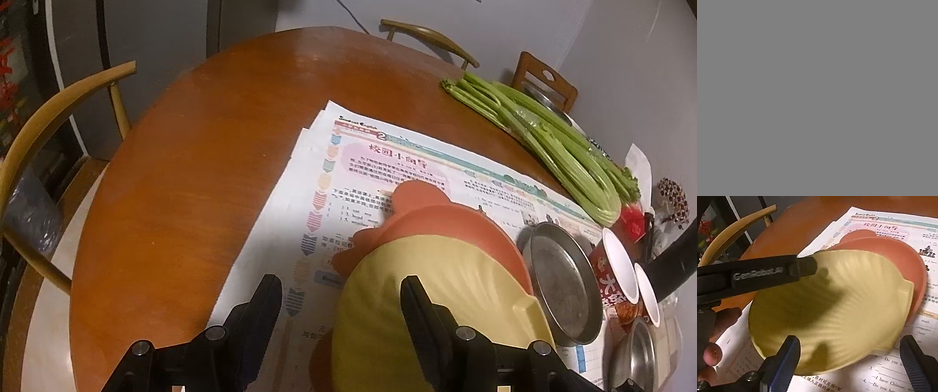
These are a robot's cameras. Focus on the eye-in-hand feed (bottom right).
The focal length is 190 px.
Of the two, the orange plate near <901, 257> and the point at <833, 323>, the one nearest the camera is the point at <833, 323>.
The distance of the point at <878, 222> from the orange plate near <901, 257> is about 0.134 metres.
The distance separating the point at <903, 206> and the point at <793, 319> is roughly 0.315 metres.
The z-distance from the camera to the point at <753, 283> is 0.107 metres.
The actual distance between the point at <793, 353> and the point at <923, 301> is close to 0.143 metres.
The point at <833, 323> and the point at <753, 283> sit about 0.086 metres from each other.
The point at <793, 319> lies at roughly 0.174 metres from the camera.
